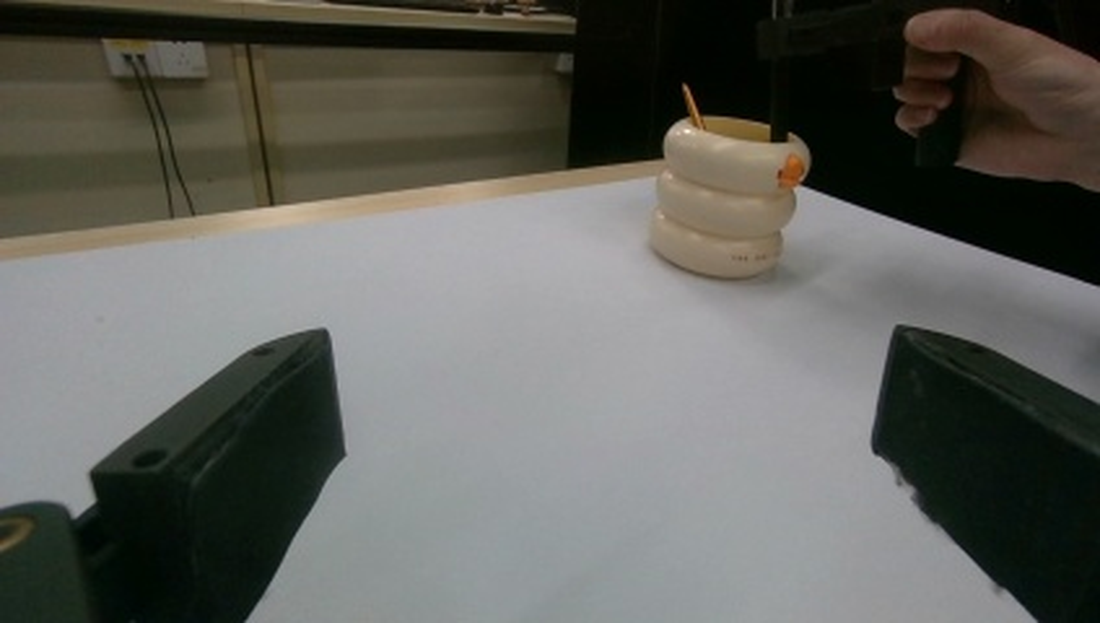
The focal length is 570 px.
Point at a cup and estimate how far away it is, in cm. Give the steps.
Position in the image: (730, 175)
Edge pixels: (656, 185), (794, 209)
Size in pixels = √((794 - 656)² + (209 - 185)²) = 140 px
True size ≈ 9.7 cm
Distance = focal length · true size / size in pixels = 570 · 9.7 / 140 = 39.5 cm
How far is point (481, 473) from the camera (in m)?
0.229
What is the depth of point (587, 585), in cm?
19.1
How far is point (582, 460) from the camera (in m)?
0.241
